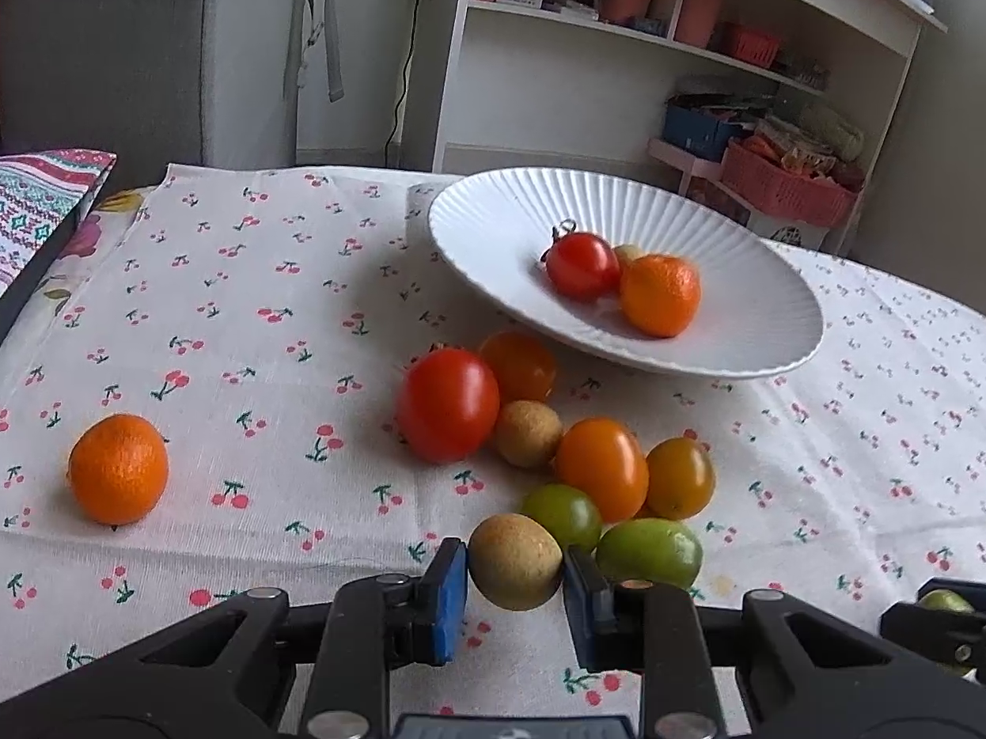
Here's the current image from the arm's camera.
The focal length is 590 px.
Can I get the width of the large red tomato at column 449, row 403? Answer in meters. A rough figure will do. 0.04 m
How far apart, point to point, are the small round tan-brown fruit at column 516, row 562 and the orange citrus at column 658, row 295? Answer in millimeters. 182 mm
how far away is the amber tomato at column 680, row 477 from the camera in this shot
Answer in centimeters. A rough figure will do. 21 cm
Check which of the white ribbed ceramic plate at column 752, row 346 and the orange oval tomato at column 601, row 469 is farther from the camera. the white ribbed ceramic plate
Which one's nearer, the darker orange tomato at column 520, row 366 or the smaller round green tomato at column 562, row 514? the smaller round green tomato
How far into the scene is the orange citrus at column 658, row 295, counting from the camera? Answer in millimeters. 278 mm
